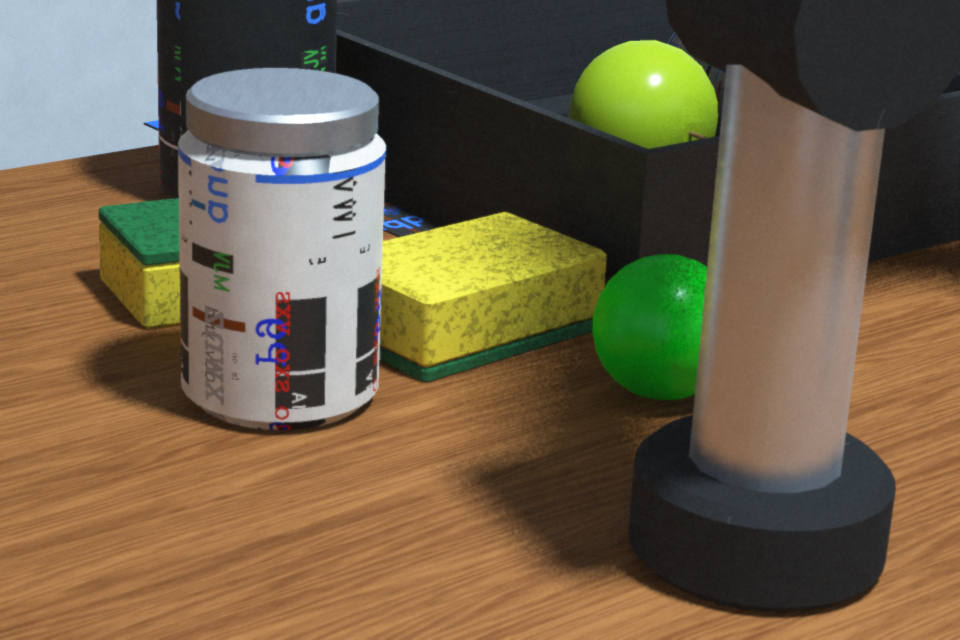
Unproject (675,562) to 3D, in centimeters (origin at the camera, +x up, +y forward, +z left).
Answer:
(-7.7, 61.3, -6.2)

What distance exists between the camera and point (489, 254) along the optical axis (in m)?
0.801

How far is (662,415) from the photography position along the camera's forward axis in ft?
2.446

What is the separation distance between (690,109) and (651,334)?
0.258m

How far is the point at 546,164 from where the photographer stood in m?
0.860

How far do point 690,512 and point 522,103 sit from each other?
31.3cm

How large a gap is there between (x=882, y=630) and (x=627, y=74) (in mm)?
417

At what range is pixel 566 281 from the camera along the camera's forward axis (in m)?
0.799

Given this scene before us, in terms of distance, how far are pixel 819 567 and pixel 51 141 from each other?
2.015 meters

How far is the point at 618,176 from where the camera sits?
0.822 metres

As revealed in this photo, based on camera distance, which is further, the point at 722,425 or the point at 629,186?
the point at 629,186

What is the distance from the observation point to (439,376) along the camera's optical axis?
2.515ft

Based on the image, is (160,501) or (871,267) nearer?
(160,501)

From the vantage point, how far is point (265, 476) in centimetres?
68.1

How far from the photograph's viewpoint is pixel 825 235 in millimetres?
578

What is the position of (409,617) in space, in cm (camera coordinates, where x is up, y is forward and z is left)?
(-9.2, 59.6, 2.2)

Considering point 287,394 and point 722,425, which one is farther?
point 287,394
